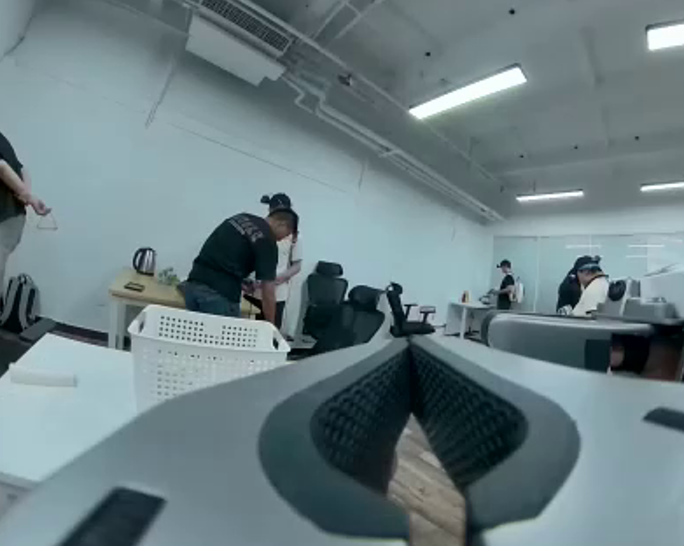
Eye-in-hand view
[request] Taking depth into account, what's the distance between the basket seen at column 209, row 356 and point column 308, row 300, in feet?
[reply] The distance is about 9.4 feet.
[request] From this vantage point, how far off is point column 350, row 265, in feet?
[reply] Around 12.3 feet.
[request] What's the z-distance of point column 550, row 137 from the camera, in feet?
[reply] Estimated at 10.3 feet.
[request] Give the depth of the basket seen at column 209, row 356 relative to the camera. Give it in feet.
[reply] I'd say 1.9 feet.
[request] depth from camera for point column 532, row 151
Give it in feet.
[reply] About 12.3 feet.
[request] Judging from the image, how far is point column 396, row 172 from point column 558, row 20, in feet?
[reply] I'd say 10.3 feet.
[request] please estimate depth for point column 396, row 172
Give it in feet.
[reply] It's roughly 13.2 feet from the lens.
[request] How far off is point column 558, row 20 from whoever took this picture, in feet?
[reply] Depth: 3.9 feet.
